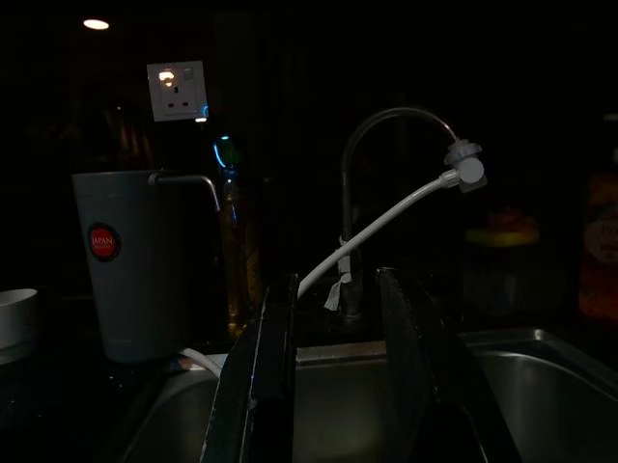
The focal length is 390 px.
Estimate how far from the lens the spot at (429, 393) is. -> 6.6 cm
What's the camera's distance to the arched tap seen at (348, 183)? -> 51.5 cm
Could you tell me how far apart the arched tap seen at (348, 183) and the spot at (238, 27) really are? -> 27.2 cm
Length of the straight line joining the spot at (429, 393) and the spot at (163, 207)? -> 44.3 cm
